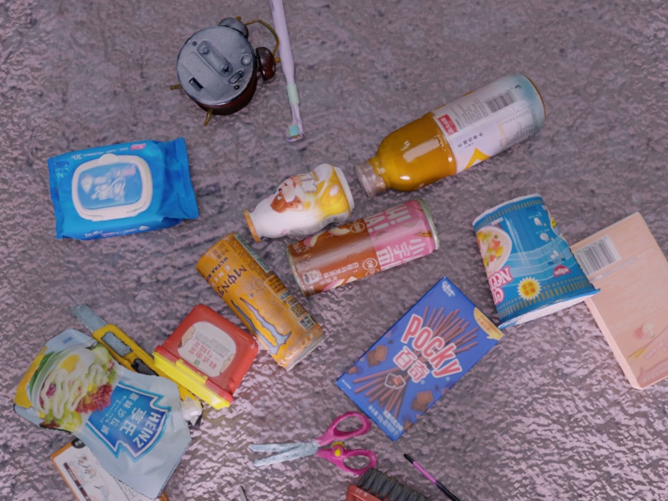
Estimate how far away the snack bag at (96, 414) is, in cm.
77.3
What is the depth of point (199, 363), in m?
0.73
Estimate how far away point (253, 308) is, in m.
0.74
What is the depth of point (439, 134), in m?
0.72
